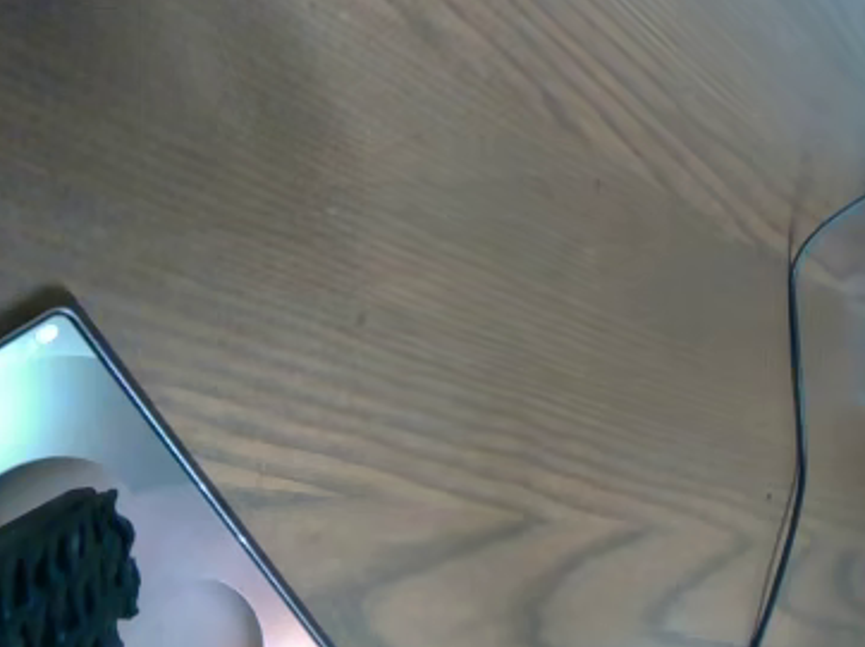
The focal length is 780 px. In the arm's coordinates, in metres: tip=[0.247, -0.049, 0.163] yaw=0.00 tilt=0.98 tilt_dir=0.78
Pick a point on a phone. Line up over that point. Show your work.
Phone: pixel (37, 426)
Spot straight below the gripper: (80, 453)
Gap right in the image: about -0.011 m
Gap up in the image: about 0.008 m
Image right, in the arm's axes = (cos(yaw), sin(yaw)) = (cos(0.00), sin(0.00)) = (1.000, 0.000)
Image up, in the arm's axes = (-sin(yaw), cos(yaw)) = (0.000, 1.000)
Move = gap right * image right + gap up * image up = -0.011 * (1.000, 0.000) + 0.008 * (0.000, 1.000) = (-0.011, 0.008) m
Target = tip + move = (0.247, -0.049) + (-0.011, 0.008) = (0.236, -0.041) m
Length of the move = sqrt((-0.011)^2 + 0.008^2) = 0.014 m
Already lined up (within 0.02 m)? 0.014 < 0.02, so yes
